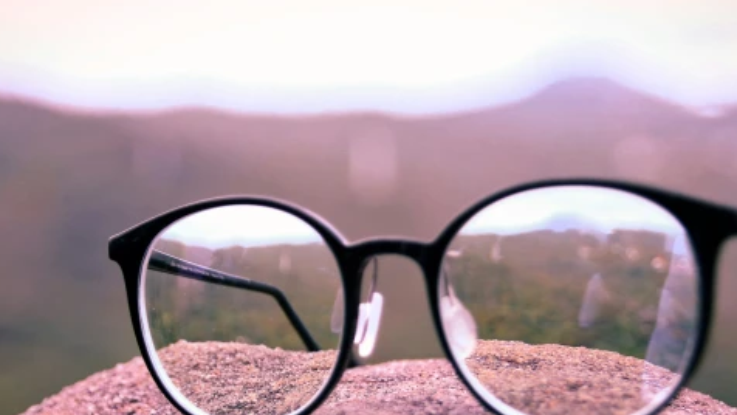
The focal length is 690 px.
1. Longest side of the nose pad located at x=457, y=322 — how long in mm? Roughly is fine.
16 mm
